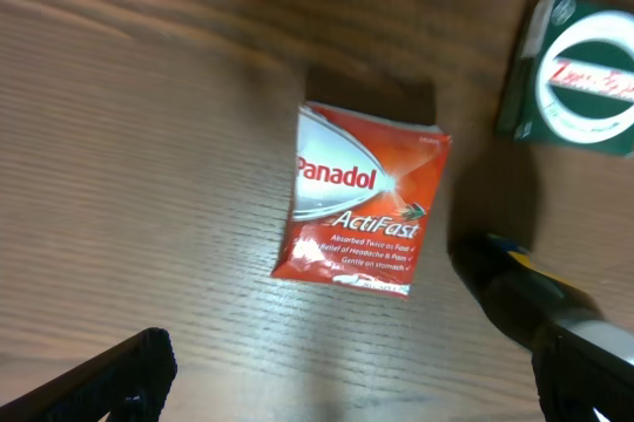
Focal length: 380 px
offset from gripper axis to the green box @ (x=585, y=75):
4.5 inches right, 2.0 inches up.
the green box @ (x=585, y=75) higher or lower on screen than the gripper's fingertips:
Higher.
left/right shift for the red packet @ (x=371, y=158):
0.5 inches right.
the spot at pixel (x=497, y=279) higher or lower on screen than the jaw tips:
Higher.
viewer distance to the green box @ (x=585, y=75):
7.0 inches.
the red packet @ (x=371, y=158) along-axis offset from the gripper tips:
3.7 inches.
